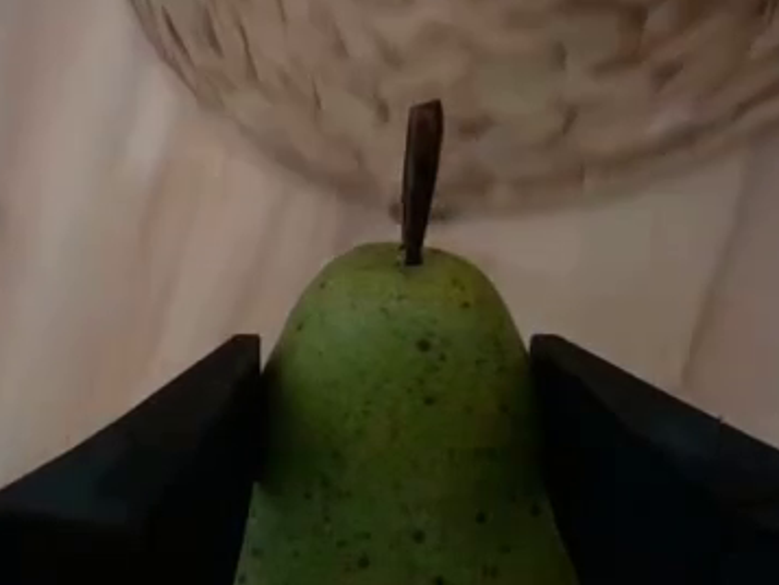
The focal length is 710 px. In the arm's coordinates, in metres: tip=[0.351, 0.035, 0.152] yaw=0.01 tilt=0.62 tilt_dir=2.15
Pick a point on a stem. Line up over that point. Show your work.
Stem: pixel (420, 184)
Going straight down, the gripper lands at: (405, 376)
Offset right in the image ≈ 0.005 m
Offset up in the image ≈ 0.028 m
Image right, in the arm's axes = (cos(yaw), sin(yaw)) = (cos(0.01), sin(0.01)) = (1.000, 0.010)
Image up, in the arm's axes = (-sin(yaw), cos(yaw)) = (-0.010, 1.000)
Move = offset right × image right + offset up × image up = 0.005 × (1.000, 0.010) + 0.028 × (-0.010, 1.000) = (0.005, 0.028) m
New position = tip + move = (0.351, 0.035) + (0.005, 0.028) = (0.356, 0.063) m
Distance to move = √(0.005² + 0.028²) = 0.028 m
Lined up already (within 0.02 m)? 0.028 ≥ 0.02, so no
